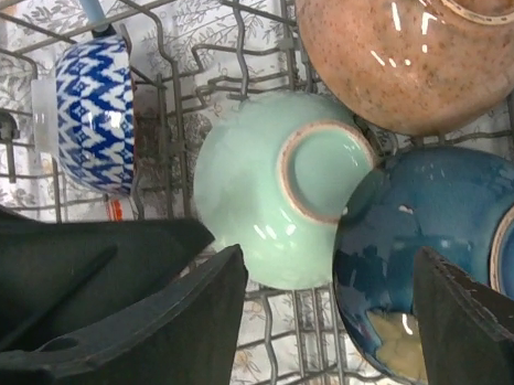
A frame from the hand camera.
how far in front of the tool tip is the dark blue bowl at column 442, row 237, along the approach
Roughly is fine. Something like 3 centimetres.
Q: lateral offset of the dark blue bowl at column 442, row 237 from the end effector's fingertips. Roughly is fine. 5 centimetres to the right.
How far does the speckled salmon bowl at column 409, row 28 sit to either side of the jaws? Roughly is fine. Best guess: 3 centimetres to the right.
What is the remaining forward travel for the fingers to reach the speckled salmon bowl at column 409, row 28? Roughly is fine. 10 centimetres from the fingertips.
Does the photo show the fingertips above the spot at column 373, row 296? Yes.
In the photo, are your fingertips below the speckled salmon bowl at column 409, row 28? Yes.
